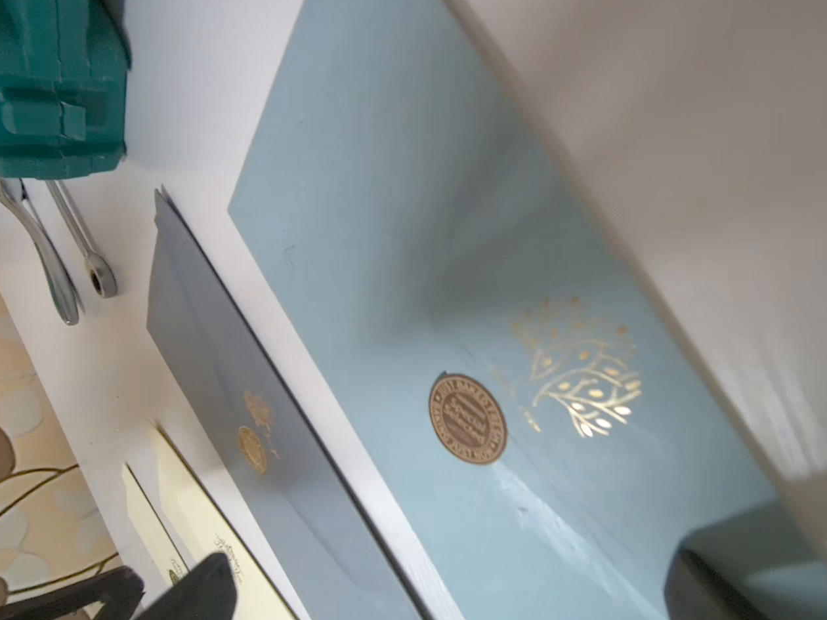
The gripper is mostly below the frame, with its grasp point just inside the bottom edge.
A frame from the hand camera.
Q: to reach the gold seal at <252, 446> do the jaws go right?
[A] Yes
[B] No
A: [B] No
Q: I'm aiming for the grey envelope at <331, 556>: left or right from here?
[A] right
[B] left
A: [B] left
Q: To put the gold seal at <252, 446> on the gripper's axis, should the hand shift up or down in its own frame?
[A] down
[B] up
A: [A] down
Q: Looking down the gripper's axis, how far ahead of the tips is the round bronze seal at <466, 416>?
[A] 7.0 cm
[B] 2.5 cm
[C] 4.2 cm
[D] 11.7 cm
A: [C] 4.2 cm
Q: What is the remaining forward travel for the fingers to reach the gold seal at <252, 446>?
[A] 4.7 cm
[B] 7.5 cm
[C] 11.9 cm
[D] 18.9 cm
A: [C] 11.9 cm
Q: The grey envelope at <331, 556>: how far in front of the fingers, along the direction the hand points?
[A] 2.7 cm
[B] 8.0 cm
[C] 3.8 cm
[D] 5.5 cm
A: [B] 8.0 cm
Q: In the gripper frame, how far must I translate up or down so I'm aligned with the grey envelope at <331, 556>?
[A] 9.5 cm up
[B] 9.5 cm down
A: [B] 9.5 cm down
